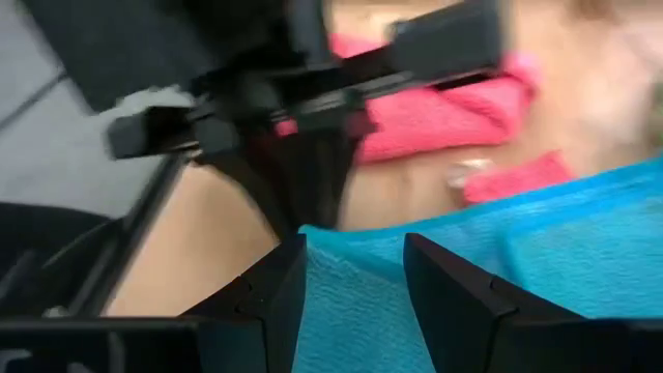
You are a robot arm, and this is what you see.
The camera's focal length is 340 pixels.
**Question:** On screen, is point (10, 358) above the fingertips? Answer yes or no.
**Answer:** no

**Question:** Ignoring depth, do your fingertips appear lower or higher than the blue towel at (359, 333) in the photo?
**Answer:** higher

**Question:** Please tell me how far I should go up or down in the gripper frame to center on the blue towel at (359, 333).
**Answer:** 5.1cm down

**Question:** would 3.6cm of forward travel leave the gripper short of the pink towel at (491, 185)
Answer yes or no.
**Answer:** yes

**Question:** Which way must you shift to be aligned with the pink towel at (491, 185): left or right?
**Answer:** right

